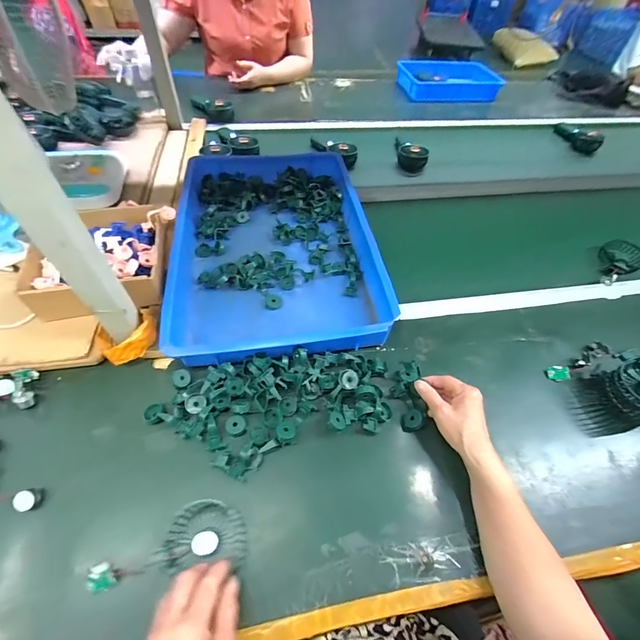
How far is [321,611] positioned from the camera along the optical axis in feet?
1.253

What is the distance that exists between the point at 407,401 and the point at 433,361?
0.088m

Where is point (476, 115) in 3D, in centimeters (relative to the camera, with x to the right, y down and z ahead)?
(63.7, -83.2, 135.0)

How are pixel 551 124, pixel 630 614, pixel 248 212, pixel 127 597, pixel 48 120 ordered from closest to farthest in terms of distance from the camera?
pixel 127 597
pixel 248 212
pixel 48 120
pixel 630 614
pixel 551 124

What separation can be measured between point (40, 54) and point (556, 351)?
1.026 m

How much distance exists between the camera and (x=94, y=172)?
72.8 cm

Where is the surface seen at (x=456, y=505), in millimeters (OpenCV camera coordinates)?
(185, 252, 451)

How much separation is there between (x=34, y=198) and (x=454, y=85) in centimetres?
135.3

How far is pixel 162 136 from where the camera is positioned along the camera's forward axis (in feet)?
3.074

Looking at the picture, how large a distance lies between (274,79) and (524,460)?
1348mm

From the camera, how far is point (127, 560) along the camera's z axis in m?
0.555

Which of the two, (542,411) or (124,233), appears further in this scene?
(124,233)

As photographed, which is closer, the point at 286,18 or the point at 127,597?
the point at 127,597

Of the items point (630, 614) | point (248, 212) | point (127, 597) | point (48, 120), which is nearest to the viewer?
point (127, 597)

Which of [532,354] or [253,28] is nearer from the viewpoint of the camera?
[532,354]

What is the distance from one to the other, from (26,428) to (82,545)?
0.208 metres

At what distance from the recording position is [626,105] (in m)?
1.399

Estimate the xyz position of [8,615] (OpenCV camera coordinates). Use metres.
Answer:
(-0.424, 0.403, 0.453)

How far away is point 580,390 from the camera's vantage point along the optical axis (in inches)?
21.44

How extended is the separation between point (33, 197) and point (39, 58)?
1.394 ft

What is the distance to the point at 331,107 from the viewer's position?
122.7 centimetres

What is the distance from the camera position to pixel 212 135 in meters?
0.970

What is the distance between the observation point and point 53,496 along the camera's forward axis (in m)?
0.508
